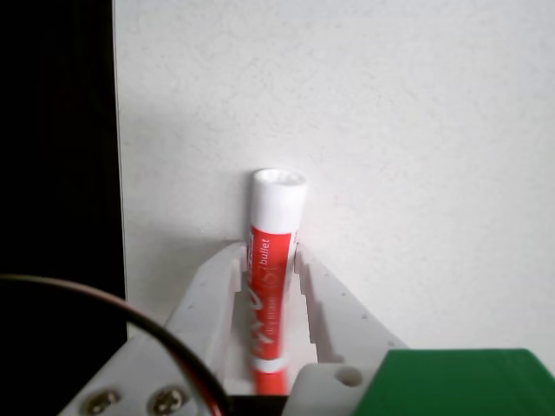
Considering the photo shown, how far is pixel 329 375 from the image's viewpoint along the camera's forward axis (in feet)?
0.22

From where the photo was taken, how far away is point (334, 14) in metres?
0.11

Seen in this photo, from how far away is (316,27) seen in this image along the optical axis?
11.1 centimetres

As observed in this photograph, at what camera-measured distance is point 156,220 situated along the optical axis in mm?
139

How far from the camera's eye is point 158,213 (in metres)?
0.14

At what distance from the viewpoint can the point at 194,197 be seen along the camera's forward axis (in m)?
0.14

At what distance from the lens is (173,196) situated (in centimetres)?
13.5

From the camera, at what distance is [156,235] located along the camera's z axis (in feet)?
0.47
